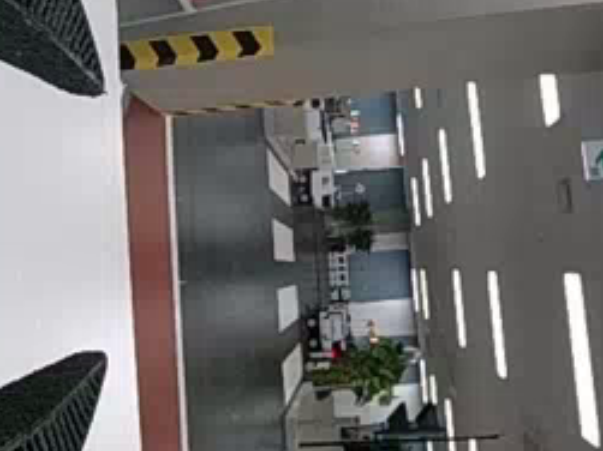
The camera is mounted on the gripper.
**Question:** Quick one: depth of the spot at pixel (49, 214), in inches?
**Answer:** 20.2

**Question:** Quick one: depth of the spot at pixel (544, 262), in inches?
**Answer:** 180.0

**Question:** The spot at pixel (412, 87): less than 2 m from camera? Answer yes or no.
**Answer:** No.

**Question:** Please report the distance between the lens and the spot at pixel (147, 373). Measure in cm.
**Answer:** 269.9

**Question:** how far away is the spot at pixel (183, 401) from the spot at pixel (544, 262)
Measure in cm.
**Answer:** 326.5

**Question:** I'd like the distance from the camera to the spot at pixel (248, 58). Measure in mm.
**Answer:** 2395

